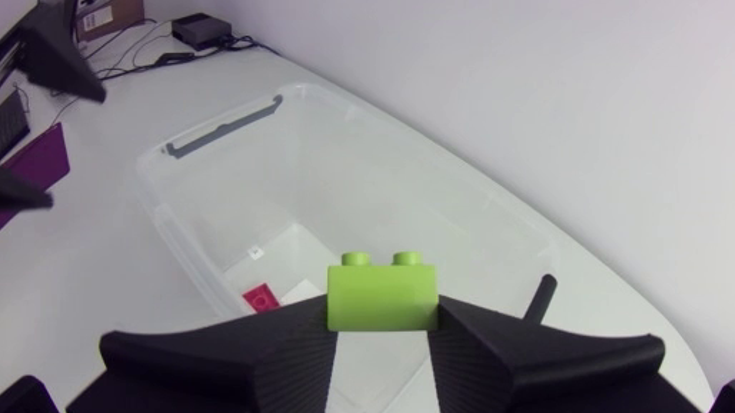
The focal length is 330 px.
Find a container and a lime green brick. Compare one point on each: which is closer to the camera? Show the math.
Container: pixel (215, 132), depth ≈ 24.2 cm
Lime green brick: pixel (382, 292), depth ≈ 8.7 cm
Comparison: 8.7 < 24.2
Closer: lime green brick
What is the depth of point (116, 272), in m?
0.292
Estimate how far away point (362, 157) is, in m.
0.289
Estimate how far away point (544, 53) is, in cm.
38.5
